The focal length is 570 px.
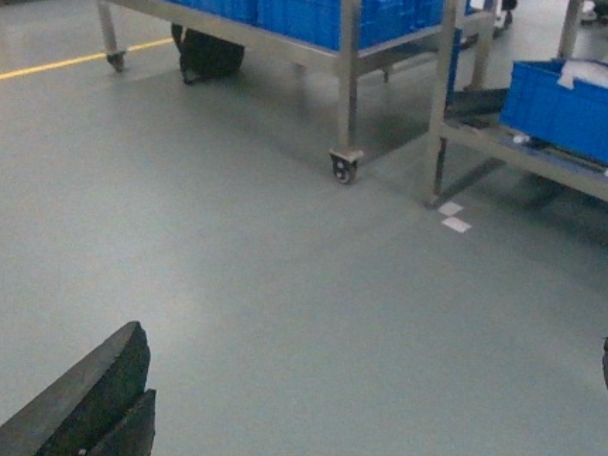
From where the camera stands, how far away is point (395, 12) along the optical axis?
1.648 meters

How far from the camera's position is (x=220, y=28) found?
193.5 centimetres

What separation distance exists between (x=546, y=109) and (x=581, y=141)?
11.8cm

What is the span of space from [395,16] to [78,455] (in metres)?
1.738

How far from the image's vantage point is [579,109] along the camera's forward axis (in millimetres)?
1308

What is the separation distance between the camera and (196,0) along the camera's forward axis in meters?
2.025

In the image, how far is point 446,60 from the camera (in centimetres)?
139.4

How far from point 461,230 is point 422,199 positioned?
166 millimetres

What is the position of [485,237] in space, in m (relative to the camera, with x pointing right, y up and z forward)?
(0.491, -0.027, 1.508)

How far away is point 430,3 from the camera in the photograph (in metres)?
1.762

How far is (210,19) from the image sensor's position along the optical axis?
1.961 meters

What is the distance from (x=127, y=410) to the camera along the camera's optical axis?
9.7 centimetres

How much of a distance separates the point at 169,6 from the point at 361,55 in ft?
3.070

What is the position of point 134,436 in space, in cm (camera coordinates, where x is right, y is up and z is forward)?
(-2.8, -3.5, 9.8)

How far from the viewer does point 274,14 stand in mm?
1756

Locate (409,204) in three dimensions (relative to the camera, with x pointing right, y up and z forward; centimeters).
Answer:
(31.2, 7.0, 165.3)

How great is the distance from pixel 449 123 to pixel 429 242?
1.049ft

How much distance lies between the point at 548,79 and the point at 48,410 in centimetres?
146.6
